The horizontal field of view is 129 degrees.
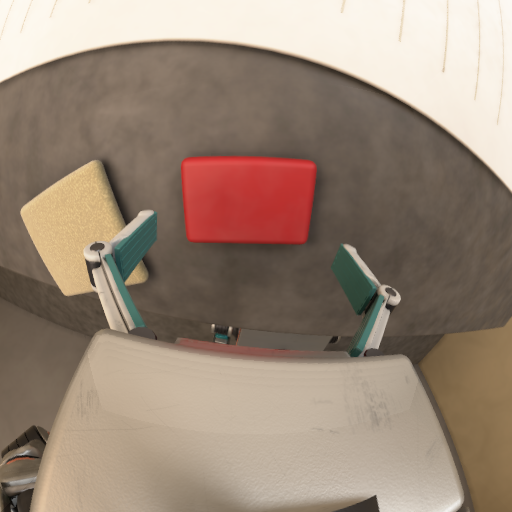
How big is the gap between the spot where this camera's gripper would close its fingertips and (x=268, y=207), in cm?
5.7

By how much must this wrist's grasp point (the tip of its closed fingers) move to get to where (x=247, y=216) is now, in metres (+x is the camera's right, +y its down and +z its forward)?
(-0.003, -0.026, 0.046)

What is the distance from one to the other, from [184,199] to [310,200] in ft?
0.401

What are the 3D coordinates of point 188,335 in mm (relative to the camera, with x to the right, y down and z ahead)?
(-474, 558, 1481)

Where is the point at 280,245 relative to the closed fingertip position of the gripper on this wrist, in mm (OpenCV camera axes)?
(33, 0, 84)

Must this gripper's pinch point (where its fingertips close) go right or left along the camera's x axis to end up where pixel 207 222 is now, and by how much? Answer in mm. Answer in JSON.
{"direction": "left", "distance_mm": 43}

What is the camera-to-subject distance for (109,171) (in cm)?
20.1

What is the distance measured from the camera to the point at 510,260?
28.8 cm

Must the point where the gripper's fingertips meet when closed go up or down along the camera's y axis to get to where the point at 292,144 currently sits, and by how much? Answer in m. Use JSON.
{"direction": "up", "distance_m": 0.096}

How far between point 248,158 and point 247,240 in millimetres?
82

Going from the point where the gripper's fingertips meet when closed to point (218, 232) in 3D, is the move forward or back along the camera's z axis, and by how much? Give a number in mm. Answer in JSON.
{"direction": "forward", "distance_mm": 54}

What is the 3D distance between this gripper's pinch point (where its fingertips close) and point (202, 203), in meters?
0.071

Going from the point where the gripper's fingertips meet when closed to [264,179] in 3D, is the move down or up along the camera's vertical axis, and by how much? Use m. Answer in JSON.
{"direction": "up", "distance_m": 0.058}

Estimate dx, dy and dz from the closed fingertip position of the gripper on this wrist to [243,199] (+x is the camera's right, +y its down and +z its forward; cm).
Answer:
(-0.7, -4.1, 3.7)

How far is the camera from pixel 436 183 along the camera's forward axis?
0.214 m

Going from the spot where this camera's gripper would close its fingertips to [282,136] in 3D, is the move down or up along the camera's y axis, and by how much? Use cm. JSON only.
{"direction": "up", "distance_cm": 10.2}

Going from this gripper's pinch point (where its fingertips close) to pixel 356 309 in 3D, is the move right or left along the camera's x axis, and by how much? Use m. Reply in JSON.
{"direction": "right", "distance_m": 0.072}

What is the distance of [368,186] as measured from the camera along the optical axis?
0.220 metres

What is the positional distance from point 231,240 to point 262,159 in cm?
8.7

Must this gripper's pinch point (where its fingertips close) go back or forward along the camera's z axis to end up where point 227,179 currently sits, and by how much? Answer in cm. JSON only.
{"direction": "forward", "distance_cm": 2.6}
